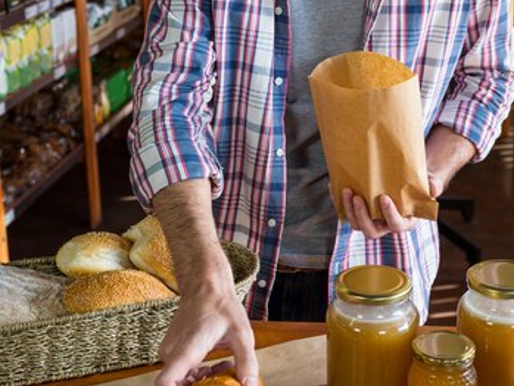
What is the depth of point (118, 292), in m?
1.404
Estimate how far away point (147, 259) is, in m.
1.528
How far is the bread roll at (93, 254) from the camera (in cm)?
154.8
